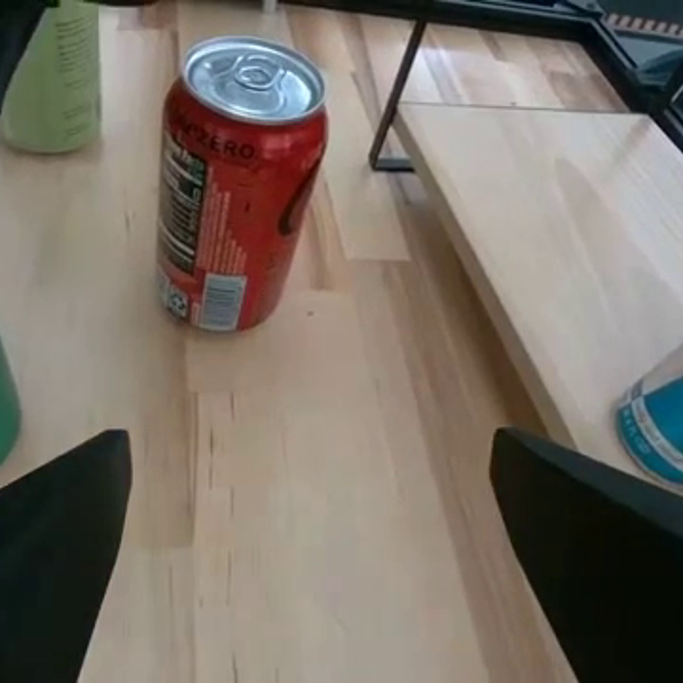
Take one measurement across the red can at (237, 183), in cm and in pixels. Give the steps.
Actual size ≈ 6.2 cm
Edges: (159, 181), (314, 186)
Size in the image = √((314 - 159)² + (186 - 181)²) = 155 px
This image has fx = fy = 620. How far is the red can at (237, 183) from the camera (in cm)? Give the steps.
Distance = focal length · actual size / size in the image = 620 · 6.2 / 155 = 24.8 cm
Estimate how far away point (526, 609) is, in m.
0.250
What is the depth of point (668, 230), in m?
0.344
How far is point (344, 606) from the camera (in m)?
0.239
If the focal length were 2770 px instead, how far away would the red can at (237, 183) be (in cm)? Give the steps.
Distance = focal length · actual size / size in the image = 2770 · 6.2 / 155 = 110.8 cm
